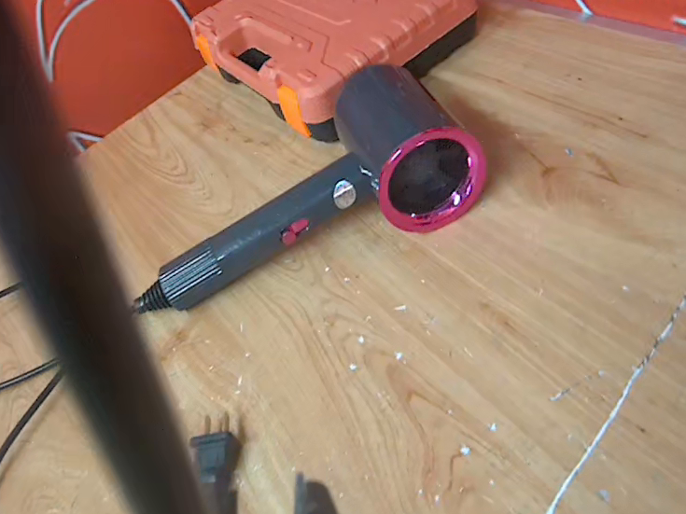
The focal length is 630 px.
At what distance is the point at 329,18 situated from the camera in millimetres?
573

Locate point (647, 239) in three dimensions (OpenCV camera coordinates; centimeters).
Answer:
(17.6, -1.3, 39.7)

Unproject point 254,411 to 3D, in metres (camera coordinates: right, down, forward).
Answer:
(-0.057, 0.086, 0.396)

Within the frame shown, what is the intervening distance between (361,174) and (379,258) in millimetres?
56

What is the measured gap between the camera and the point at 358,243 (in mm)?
461

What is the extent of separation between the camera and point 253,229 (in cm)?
44.5

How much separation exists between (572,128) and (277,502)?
315 millimetres

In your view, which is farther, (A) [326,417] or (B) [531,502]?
(A) [326,417]

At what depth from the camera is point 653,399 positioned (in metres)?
0.34

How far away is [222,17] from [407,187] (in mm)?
345

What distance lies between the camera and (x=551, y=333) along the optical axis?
375 mm

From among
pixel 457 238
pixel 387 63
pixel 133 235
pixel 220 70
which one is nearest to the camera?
pixel 457 238

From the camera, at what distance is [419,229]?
44.3 centimetres

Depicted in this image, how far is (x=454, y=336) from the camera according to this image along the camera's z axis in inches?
15.36

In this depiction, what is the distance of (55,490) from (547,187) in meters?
0.37

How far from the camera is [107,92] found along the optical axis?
2.312 ft

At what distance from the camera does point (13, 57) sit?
0.04 metres

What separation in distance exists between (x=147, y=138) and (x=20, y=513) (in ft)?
1.20

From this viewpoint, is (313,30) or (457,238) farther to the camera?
(313,30)

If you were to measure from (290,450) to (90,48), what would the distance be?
50.9 centimetres

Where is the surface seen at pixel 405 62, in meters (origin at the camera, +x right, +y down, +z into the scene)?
(0.052, -0.159, 0.534)

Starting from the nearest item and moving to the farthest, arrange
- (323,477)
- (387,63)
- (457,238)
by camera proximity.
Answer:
(323,477)
(457,238)
(387,63)

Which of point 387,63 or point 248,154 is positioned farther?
point 248,154
